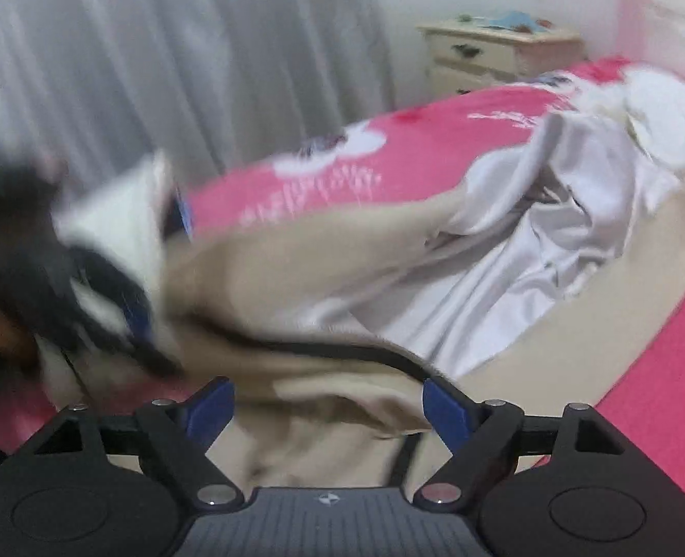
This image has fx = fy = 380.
### Where along the depth axis is the cream nightstand at (x=493, y=56), counting from the camera?
approx. 1.073 meters

### Where along the depth axis is the grey curtain at (x=126, y=56), counting from the camera?
approx. 1.009 meters

### Where along the depth axis is the spot at pixel (x=518, y=387), counting from the camera?
approx. 0.276 meters

### Where along the depth axis is the spot at pixel (x=509, y=21), counting from the camera?
approx. 1.055 meters

### Where along the depth axis is the spot at pixel (x=639, y=313), counting from the camera?
approx. 0.287 meters

### Where along the depth axis is the spot at pixel (x=114, y=334), counting from the camera?
approx. 0.244 meters

### What's the distance to the spot at pixel (x=487, y=24) from the camera position?
approx. 1.150 meters

### Farther one, the spot at pixel (x=472, y=312) or the spot at pixel (x=161, y=111)?
the spot at pixel (x=161, y=111)

